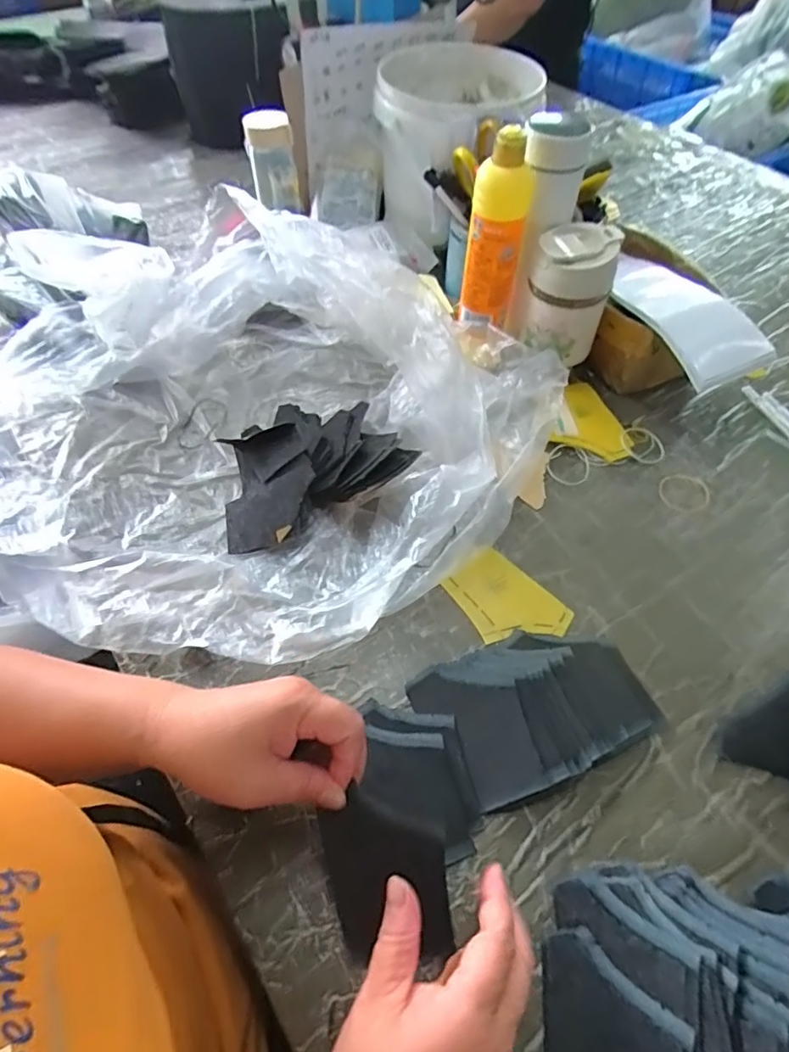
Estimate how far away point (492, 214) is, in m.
0.52
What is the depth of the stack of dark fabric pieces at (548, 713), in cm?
41.0
